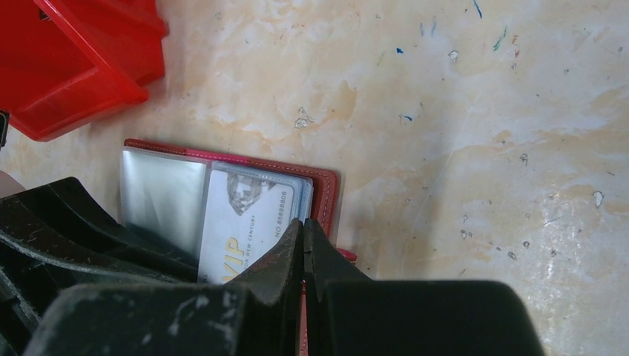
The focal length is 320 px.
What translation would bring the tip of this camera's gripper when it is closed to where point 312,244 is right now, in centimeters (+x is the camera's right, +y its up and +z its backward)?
(0.3, -0.1, 4.1)

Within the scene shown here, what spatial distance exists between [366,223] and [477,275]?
56mm

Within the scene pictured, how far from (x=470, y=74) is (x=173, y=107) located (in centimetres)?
18.6

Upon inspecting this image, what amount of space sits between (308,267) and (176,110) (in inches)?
6.96

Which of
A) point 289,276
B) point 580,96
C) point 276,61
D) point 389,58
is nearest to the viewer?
point 289,276

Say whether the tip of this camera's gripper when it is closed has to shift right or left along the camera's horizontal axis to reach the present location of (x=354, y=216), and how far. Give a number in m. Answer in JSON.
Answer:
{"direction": "right", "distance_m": 0.025}

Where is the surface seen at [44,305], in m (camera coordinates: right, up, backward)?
(-0.146, -0.068, -0.172)

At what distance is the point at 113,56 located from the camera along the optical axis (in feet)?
0.613

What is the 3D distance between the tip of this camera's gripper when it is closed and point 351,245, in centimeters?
3.4

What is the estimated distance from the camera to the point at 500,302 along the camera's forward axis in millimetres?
33

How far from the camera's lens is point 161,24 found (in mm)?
221

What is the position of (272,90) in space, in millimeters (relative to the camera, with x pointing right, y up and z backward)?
(-25, 53, -190)

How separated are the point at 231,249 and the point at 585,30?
193 millimetres

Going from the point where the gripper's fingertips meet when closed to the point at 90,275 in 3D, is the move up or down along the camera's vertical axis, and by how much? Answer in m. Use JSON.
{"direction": "down", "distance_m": 0.032}

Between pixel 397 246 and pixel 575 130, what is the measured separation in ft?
0.295

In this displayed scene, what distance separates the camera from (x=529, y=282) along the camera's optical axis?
0.136 meters

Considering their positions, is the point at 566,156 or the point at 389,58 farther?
the point at 389,58

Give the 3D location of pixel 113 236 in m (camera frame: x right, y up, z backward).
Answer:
(-0.125, -0.035, -0.197)

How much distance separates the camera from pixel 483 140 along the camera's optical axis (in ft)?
0.473

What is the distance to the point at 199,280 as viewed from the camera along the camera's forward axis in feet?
0.624

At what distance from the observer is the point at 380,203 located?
0.535 feet

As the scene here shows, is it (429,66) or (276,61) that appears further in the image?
(276,61)

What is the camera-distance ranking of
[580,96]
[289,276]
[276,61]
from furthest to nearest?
[276,61] > [580,96] > [289,276]

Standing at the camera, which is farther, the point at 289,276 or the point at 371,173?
the point at 371,173

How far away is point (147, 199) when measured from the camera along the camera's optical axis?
208 mm

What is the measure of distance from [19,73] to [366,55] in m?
0.248

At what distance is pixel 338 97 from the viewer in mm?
173
